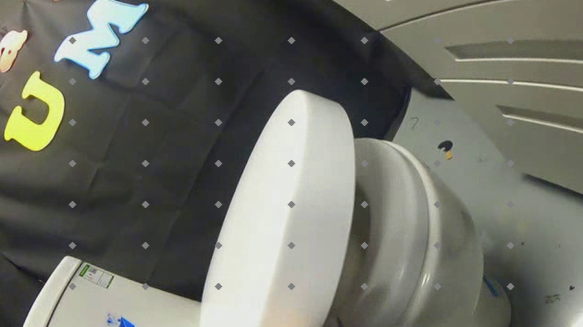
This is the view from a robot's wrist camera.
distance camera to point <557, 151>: 0.294 meters
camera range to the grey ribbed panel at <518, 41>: 0.192 meters
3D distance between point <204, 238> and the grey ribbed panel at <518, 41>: 1.114 meters
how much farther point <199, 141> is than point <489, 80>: 0.742 meters
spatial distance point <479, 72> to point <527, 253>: 0.395 meters
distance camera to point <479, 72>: 0.294 meters
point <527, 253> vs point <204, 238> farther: Point <204, 238>
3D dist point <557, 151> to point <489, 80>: 0.153 meters
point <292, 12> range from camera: 1.048 meters
